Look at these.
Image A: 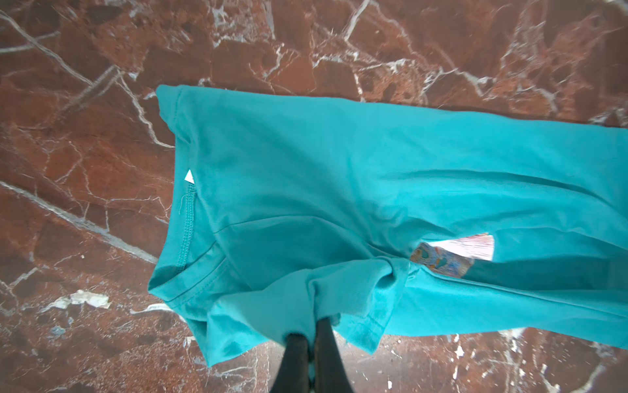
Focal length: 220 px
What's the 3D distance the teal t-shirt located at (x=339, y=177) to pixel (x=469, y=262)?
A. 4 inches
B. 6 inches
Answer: B
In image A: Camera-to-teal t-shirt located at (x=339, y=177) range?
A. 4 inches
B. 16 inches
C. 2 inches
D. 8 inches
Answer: D
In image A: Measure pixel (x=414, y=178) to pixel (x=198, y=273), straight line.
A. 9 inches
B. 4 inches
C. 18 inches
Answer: A
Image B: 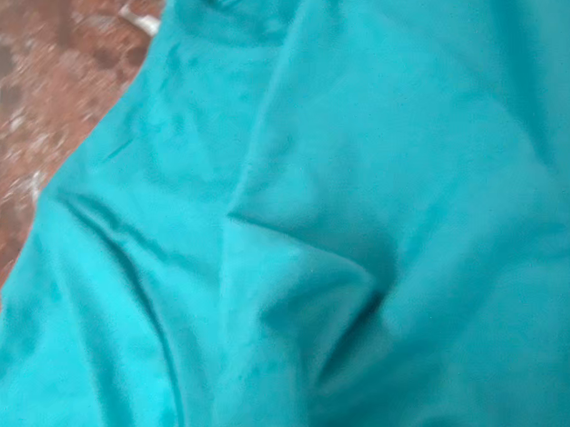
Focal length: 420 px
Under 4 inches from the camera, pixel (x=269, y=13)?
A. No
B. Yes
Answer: A
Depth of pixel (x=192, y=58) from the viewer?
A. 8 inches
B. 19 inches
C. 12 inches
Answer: A
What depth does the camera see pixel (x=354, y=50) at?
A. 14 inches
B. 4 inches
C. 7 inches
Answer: C
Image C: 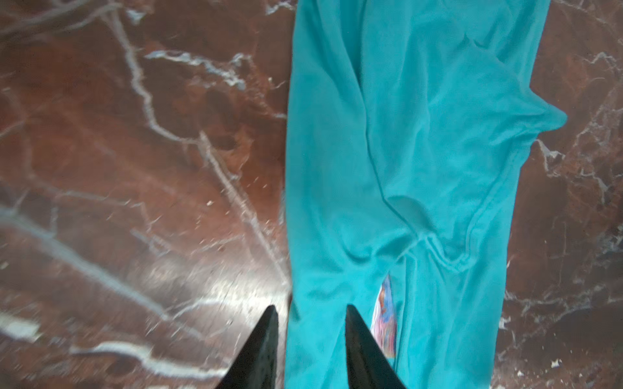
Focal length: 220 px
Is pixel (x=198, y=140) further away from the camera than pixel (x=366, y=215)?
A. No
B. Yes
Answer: A
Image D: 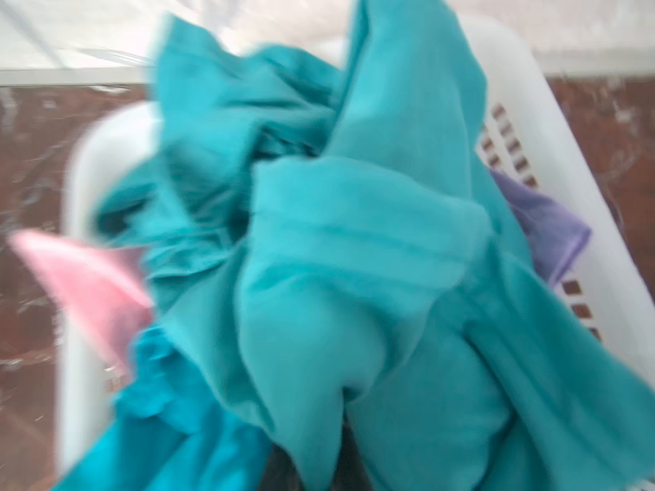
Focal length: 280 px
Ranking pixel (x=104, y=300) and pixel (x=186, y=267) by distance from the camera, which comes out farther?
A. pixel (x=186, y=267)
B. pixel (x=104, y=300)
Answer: B
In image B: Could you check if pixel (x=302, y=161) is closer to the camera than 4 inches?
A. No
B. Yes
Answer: A
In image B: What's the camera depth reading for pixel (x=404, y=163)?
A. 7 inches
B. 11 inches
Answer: A
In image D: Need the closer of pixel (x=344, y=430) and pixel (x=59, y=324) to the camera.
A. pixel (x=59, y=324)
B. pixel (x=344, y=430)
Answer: B
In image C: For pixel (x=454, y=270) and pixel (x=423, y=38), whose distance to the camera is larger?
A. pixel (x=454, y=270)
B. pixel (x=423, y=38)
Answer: A
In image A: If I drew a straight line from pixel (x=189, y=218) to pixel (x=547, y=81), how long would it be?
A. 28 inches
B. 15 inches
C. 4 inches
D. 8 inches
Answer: B
